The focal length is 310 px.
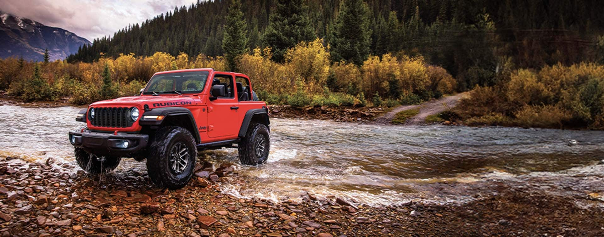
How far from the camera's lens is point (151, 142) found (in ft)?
16.4

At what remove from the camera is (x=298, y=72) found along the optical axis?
29.1 m

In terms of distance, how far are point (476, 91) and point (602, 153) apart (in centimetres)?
907

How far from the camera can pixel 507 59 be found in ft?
57.1

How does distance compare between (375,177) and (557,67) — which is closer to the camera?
(375,177)

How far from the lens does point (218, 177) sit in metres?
6.21

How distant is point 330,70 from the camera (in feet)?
101

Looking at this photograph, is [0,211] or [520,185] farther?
[520,185]

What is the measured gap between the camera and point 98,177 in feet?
19.6

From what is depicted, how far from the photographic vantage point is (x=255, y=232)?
153 inches

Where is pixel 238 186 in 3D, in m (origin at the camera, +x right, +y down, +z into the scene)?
(-1.22, 1.30, 5.85)

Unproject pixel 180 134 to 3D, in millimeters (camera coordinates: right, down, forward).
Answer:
(-2085, 280, 5227)

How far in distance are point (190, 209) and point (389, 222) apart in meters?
2.91

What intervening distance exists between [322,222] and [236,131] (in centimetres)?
345

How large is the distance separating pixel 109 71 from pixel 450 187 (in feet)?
93.5

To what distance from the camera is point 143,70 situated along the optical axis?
3288 centimetres

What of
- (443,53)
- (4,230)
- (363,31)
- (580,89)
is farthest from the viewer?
(363,31)

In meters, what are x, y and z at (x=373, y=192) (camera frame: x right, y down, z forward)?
(1.41, 1.45, 6.01)

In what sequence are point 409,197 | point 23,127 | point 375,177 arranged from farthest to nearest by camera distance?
point 23,127 > point 375,177 > point 409,197

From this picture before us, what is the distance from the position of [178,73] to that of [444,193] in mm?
6128

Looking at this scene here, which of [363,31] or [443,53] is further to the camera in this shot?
[363,31]

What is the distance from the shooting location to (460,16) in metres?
18.2

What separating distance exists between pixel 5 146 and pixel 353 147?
1110cm
